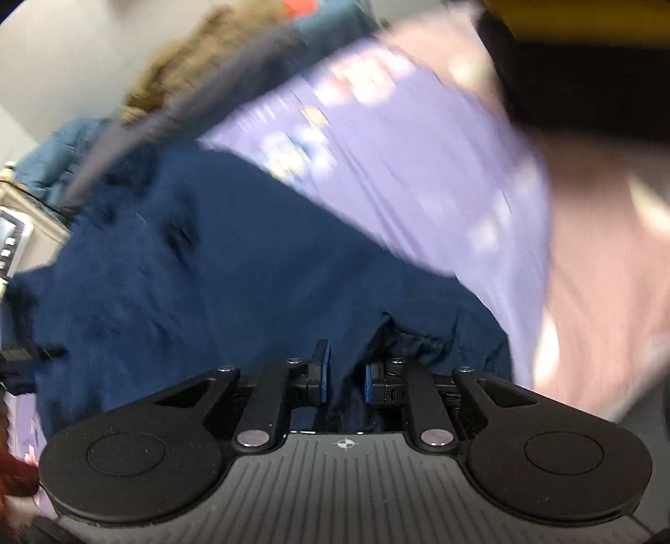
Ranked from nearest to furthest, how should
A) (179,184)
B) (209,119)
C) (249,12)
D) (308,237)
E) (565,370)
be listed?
(565,370)
(308,237)
(179,184)
(249,12)
(209,119)

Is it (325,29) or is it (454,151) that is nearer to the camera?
(454,151)

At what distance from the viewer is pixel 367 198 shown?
32.2 cm

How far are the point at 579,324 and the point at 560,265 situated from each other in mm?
54

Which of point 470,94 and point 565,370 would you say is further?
point 470,94

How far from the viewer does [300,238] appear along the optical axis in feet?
0.91

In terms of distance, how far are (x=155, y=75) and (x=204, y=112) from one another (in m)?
0.34

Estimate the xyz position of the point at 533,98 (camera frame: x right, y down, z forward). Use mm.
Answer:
(199, -180, 246)

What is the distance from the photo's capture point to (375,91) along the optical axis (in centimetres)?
40.4

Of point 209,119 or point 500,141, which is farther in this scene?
point 209,119

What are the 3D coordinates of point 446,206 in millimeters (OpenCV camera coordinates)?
(97, -59, 281)

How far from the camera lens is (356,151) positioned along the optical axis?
14.30 inches

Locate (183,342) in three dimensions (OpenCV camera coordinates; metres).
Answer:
(-0.154, 0.070, 0.265)

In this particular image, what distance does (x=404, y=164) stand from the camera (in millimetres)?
323

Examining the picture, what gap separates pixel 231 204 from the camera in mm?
324

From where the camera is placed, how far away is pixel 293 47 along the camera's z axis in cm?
62.7

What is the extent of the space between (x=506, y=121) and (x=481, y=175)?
0.10m

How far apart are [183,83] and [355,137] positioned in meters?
0.71

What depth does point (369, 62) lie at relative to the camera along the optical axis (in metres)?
0.45

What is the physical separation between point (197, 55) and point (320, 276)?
85.7cm

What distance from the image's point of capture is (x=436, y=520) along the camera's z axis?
35 mm

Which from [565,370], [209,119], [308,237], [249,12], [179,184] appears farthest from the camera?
[209,119]

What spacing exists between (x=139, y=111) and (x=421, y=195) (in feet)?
3.58
